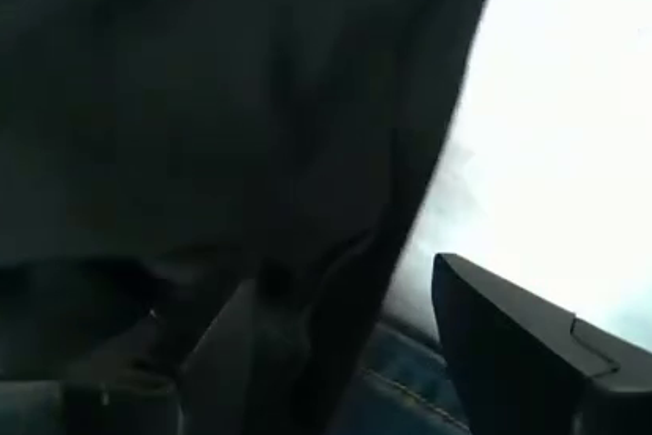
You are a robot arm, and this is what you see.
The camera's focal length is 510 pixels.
Along the tool axis, the black garment seen at x=123, y=90 sits beyond the tool tip by 6.1 centimeters.
Relative to my fingers, the black garment seen at x=123, y=90 is on my left.
